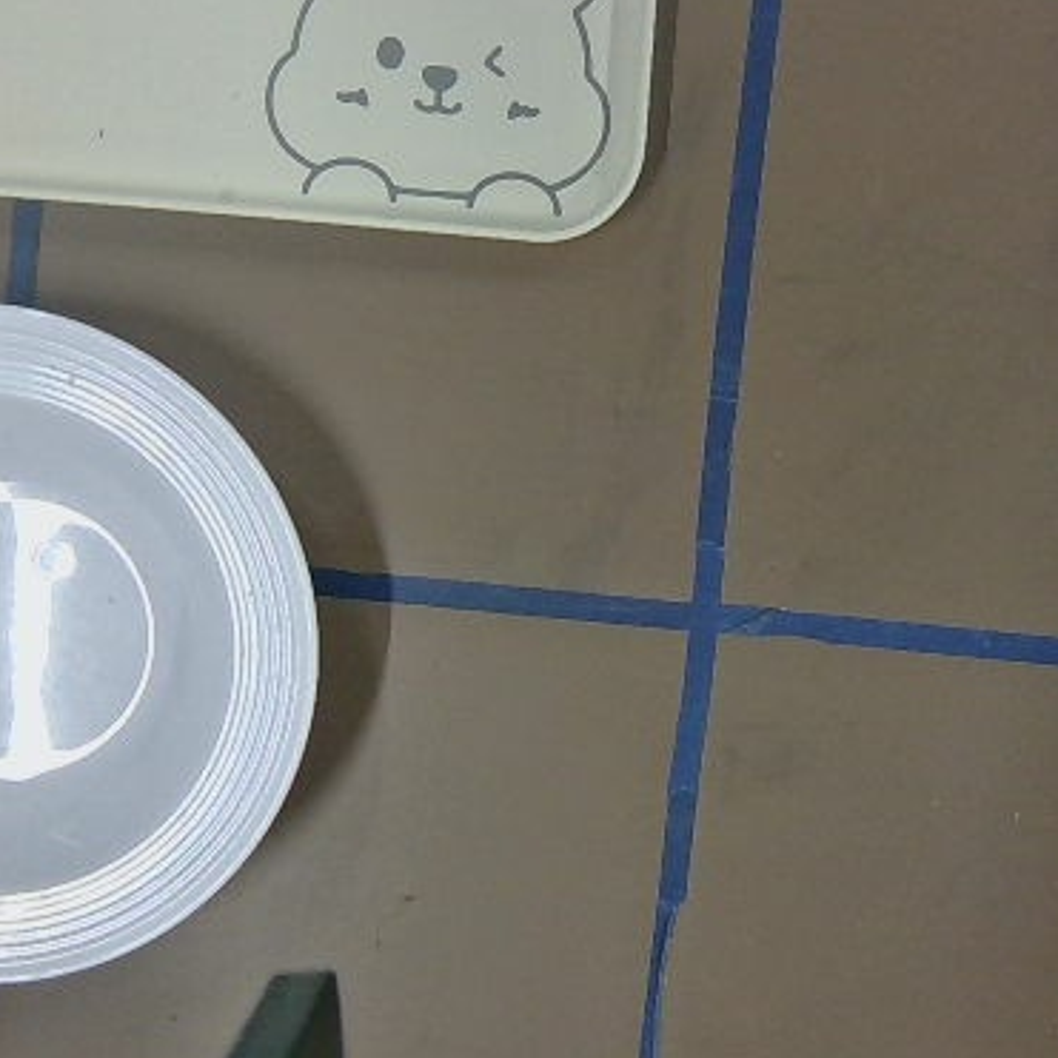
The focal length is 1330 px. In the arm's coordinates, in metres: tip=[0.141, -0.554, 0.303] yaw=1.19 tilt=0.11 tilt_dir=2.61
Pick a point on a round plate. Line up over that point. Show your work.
Round plate: at (21, 608)
Spot straight below the gripper: (662, 682)
Error right in the picture ≈ -0.221 m
Error up in the picture ≈ 0.032 m
Picture right, in the arm's axes = (cos(yaw), sin(yaw)) = (cos(1.19), sin(1.19)) = (0.372, 0.928)
Picture up, in the arm's axes = (-sin(yaw), cos(yaw)) = (-0.928, 0.372)
Move = error right × picture right + error up × picture up = -0.221 × (0.372, 0.928) + 0.032 × (-0.928, 0.372) = (-0.112, -0.193) m
Target = tip + move = (0.141, -0.554) + (-0.112, -0.193) = (0.029, -0.747) m
Length of the move = √((-0.112)² + (-0.193)²) = 0.223 m
Lined up to begin with (within 0.02 m)? 0.223 ≥ 0.02, so no
